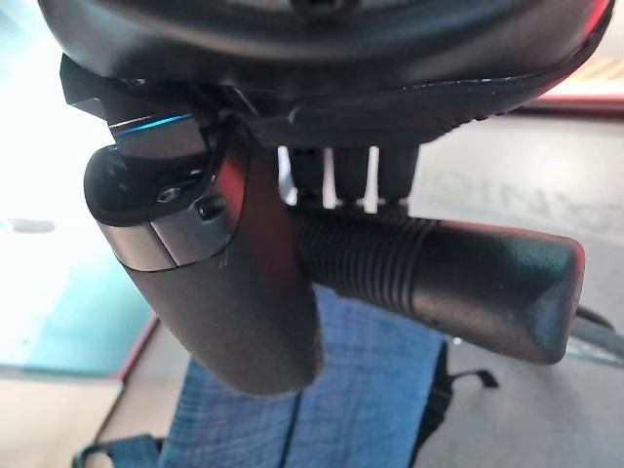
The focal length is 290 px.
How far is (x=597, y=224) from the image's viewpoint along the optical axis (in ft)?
2.102

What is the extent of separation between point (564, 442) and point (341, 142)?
0.806m

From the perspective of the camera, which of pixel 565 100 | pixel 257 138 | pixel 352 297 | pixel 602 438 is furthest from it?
pixel 565 100

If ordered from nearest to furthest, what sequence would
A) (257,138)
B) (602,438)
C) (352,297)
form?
(257,138)
(352,297)
(602,438)

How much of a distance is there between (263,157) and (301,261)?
31mm

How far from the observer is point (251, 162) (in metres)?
0.063

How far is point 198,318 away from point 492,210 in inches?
36.45

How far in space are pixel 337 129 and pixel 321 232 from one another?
1.56 inches

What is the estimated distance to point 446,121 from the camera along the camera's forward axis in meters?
0.063

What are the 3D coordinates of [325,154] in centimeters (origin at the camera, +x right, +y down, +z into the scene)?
(0.6, -3.4, 11.5)

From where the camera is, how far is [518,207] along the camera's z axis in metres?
0.773

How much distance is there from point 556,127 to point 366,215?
963mm

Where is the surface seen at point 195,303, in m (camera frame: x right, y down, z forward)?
(-0.024, 0.013, 0.062)

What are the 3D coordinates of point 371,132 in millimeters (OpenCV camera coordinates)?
(14, -26, 69)

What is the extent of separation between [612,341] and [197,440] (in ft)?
1.453

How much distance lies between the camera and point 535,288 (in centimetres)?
6.6

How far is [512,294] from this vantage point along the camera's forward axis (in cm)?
6.8

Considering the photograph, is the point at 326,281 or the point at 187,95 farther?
the point at 326,281

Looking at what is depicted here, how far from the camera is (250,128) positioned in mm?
67

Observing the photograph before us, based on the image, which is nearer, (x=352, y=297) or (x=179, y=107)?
(x=179, y=107)

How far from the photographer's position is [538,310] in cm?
6.5

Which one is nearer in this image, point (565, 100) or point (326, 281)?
point (326, 281)

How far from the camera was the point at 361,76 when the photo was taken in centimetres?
4.7
